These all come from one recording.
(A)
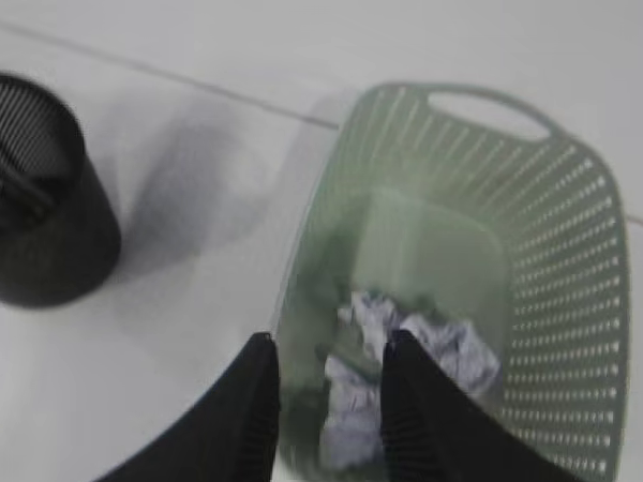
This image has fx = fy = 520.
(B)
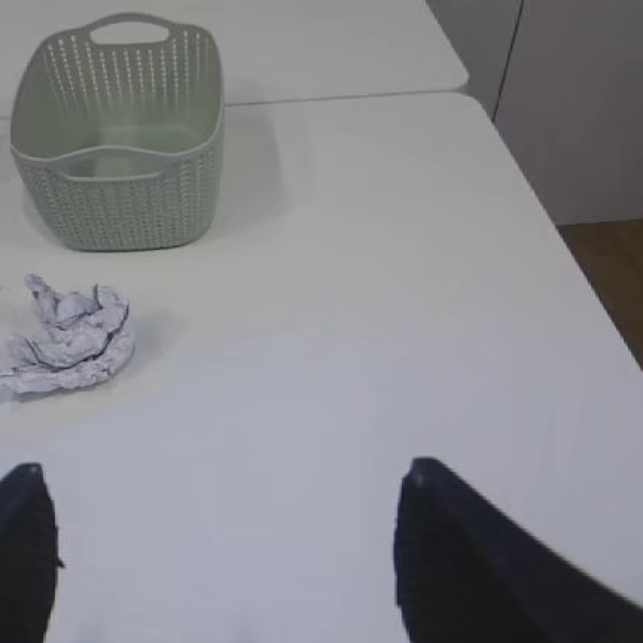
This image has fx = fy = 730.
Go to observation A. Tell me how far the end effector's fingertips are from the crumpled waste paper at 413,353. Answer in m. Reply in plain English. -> Measured from the fingertips, the crumpled waste paper at 413,353 is 0.025 metres away.
